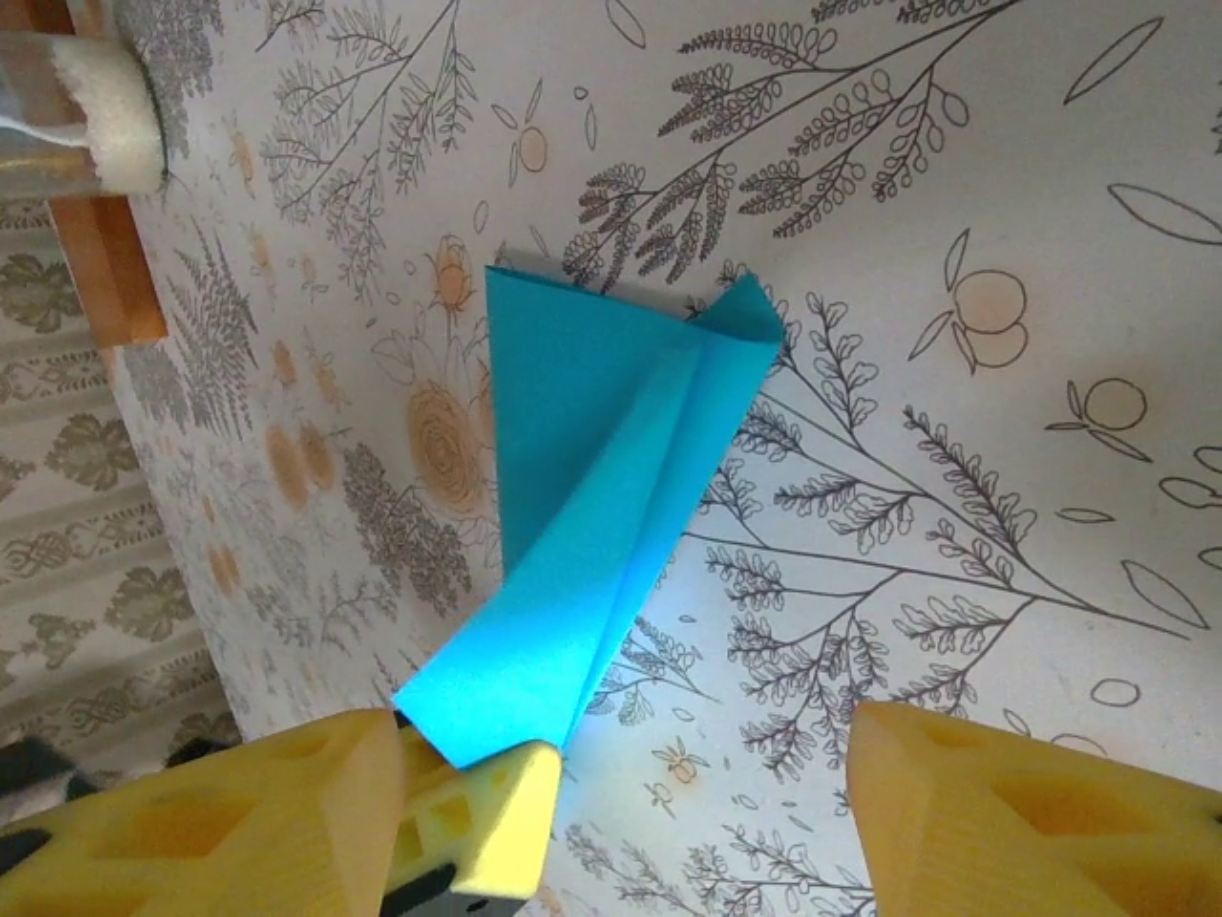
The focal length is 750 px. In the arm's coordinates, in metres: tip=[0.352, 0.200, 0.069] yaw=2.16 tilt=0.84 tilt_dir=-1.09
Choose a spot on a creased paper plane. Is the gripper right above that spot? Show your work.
Creased paper plane: at (592, 497)
Where the gripper would land: (863, 582)
Offset right in the picture ≈ -0.046 m
Offset up in the picture ≈ 0.008 m
Picture right, in the arm's axes = (cos(yaw), sin(yaw)) = (cos(2.16), sin(2.16)) = (-0.556, 0.831)
Picture up, in the arm's axes = (-sin(yaw), cos(yaw)) = (-0.831, -0.556)
Move = offset right × picture right + offset up × picture up = -0.046 × (-0.556, 0.831) + 0.008 × (-0.831, -0.556) = (0.019, -0.043) m
New position = tip + move = (0.352, 0.200) + (0.019, -0.043) = (0.371, 0.157) m
Distance to move = √(0.019² + (-0.043)²) = 0.047 m
Lined up (within 0.02 m)? 0.047 ≥ 0.02, so no
